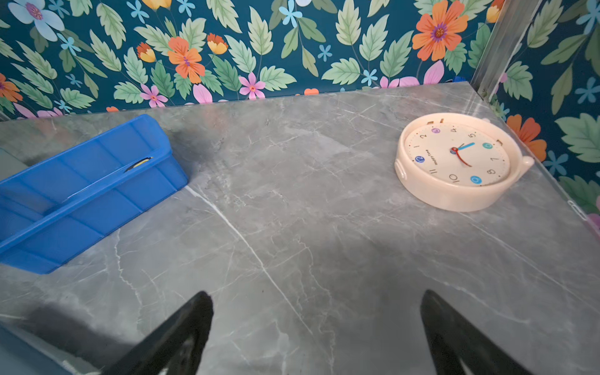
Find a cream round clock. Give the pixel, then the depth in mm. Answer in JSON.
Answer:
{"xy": [458, 162], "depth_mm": 236}

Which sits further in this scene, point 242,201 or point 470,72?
point 470,72

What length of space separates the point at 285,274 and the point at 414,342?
0.399ft

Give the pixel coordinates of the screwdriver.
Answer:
[137, 164]

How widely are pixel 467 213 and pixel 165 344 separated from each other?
27.5 cm

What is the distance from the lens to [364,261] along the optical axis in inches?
8.39

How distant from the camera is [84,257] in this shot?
0.842 feet

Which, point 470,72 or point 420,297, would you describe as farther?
point 470,72

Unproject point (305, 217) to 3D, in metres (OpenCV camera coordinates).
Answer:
(-0.006, 0.042, 0.255)

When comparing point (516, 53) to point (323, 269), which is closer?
point (323, 269)

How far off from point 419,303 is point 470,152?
16.8cm

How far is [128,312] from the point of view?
20.9 centimetres

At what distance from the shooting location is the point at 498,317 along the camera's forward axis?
171 millimetres

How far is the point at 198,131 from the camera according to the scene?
16.05 inches

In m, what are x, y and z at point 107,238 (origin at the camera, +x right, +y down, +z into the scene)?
(-0.262, 0.071, 0.271)

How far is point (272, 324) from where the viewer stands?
7.37 inches

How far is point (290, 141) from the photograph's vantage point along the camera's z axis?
0.354m

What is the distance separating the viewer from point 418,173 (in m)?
0.231

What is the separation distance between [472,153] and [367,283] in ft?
0.604
